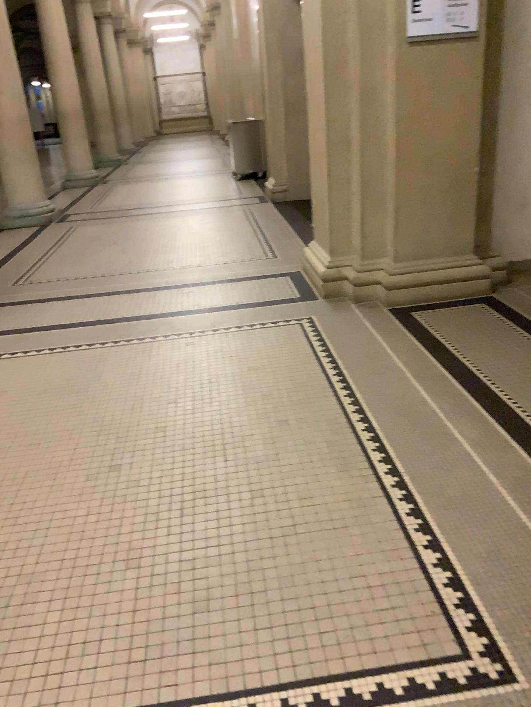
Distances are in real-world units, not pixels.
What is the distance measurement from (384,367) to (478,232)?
5.39 feet

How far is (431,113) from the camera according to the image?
3582mm

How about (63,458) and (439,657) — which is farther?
(63,458)

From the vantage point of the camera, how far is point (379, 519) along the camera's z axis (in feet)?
6.60

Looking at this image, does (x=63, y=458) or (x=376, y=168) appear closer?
(x=63, y=458)

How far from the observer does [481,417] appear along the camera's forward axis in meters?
2.55

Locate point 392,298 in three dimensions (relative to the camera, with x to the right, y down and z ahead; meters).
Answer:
(0.86, -0.32, 3.97)

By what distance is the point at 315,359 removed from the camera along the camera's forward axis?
3270 mm

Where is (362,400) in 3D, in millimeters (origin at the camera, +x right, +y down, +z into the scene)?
(463, 259, 2785)

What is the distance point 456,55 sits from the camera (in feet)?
11.4

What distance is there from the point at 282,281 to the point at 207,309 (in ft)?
2.43

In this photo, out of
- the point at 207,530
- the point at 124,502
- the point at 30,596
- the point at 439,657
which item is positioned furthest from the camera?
the point at 124,502

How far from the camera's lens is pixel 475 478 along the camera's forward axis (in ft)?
7.12

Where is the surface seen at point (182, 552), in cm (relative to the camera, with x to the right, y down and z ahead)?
(-27, 68, 194)

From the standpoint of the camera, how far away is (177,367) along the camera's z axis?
3.32 m

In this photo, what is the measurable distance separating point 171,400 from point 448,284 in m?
2.09

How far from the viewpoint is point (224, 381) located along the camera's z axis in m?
3.11

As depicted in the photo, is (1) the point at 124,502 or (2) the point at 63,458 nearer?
(1) the point at 124,502

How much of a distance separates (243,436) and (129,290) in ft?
8.41

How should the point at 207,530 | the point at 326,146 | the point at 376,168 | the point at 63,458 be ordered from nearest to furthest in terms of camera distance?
the point at 207,530 → the point at 63,458 → the point at 376,168 → the point at 326,146

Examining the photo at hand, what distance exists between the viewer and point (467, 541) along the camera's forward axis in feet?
6.15

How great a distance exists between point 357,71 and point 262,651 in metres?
3.36

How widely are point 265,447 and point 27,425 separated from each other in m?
1.20
